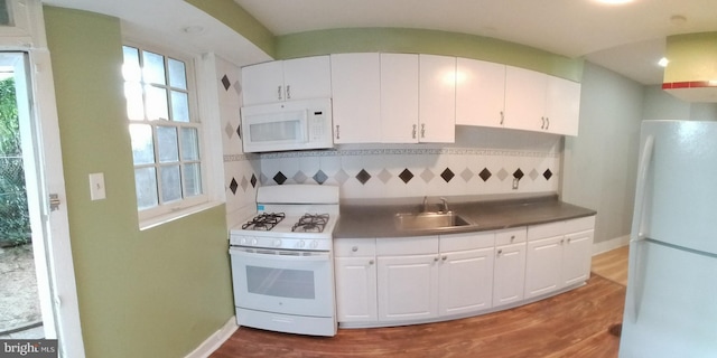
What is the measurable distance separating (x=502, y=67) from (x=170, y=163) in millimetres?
2682

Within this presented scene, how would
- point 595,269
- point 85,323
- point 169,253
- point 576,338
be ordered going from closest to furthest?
point 85,323 < point 169,253 < point 576,338 < point 595,269

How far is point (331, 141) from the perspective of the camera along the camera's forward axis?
213cm

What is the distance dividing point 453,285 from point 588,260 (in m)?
1.62

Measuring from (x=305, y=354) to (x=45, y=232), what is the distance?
153 centimetres

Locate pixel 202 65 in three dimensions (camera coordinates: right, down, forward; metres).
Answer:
(-1.14, -0.83, 1.96)

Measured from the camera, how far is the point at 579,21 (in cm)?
196

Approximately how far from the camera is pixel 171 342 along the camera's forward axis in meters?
1.62

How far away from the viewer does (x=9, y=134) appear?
1.19 meters

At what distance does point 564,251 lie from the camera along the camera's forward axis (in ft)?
7.97

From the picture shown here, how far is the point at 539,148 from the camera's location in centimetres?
292

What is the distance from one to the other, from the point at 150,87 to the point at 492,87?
253 centimetres

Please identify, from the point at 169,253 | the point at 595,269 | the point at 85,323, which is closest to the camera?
the point at 85,323

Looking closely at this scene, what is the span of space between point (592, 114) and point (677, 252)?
8.51ft

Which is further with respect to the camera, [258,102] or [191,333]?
[258,102]

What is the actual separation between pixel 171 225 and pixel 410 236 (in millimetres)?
1549

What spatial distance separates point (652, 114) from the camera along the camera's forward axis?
3.73 metres

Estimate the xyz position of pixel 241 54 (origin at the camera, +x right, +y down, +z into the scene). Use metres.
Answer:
(-0.88, -0.94, 2.02)

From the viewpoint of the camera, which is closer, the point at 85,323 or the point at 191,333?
the point at 85,323

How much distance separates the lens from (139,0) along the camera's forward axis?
4.03 feet

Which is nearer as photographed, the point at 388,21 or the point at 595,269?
the point at 388,21

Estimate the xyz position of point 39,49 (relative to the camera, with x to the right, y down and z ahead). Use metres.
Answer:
(-1.32, -0.53, 1.11)

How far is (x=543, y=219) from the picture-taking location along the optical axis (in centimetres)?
224
